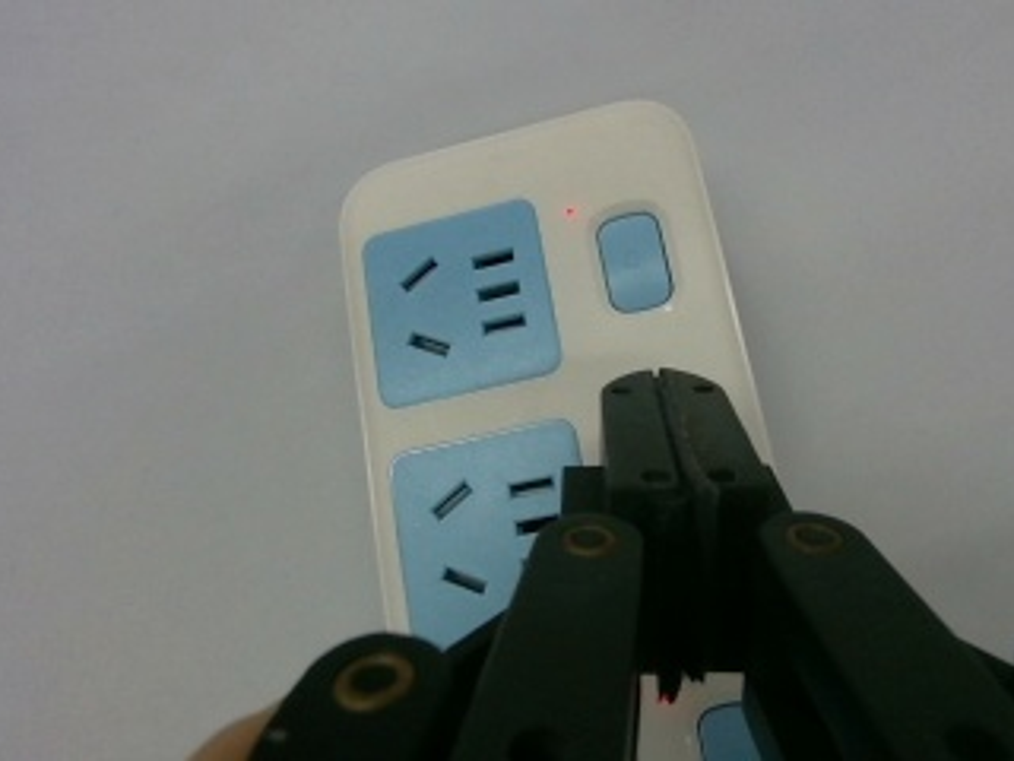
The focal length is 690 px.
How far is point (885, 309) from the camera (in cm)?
14.4
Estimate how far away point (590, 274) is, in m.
0.12
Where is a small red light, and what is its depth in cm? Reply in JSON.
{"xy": [568, 210], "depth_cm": 12.8}
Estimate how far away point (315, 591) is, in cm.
15.0
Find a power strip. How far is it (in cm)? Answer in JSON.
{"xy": [543, 318], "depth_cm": 12.4}
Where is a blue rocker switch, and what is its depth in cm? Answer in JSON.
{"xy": [635, 258], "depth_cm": 12.4}
